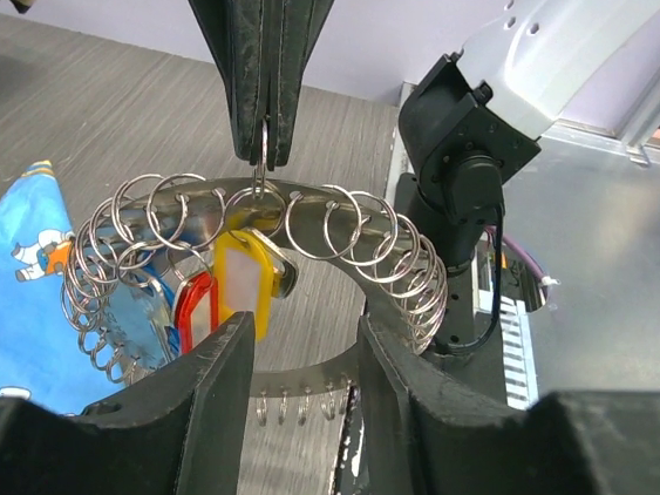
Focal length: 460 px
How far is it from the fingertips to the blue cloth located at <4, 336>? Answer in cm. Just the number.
22.1
